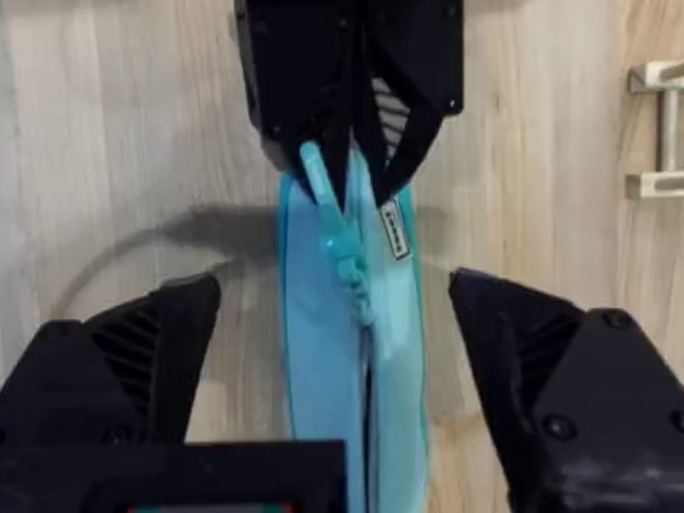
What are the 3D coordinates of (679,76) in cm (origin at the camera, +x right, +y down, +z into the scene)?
(20.2, -10.8, 31.5)

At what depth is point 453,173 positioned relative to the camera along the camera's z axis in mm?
329

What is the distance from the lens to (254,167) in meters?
0.310

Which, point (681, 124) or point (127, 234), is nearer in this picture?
point (127, 234)

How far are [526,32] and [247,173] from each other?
7.70 inches

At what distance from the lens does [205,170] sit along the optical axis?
30.6 centimetres

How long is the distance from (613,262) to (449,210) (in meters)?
0.120

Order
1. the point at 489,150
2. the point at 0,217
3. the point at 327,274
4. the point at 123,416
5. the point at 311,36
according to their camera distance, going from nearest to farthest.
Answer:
the point at 123,416, the point at 311,36, the point at 327,274, the point at 0,217, the point at 489,150

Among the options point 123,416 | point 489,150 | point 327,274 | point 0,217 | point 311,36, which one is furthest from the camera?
point 489,150

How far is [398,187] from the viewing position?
0.240m

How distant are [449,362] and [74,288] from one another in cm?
23.5

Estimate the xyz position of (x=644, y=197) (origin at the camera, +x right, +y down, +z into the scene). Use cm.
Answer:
(19.2, -3.8, 33.4)

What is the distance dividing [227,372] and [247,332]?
0.028 metres

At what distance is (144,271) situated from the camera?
30.6 cm

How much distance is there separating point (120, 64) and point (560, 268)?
300 mm

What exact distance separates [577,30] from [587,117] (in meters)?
0.055

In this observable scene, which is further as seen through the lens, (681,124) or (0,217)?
(681,124)

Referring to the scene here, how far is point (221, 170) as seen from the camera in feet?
1.008

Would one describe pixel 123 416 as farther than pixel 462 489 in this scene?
No

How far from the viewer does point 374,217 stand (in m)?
0.232

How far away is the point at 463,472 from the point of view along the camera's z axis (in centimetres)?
35.2

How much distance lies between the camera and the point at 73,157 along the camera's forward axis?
0.963 ft

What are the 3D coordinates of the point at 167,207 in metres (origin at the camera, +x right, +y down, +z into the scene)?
(-0.103, -0.029, 0.305)
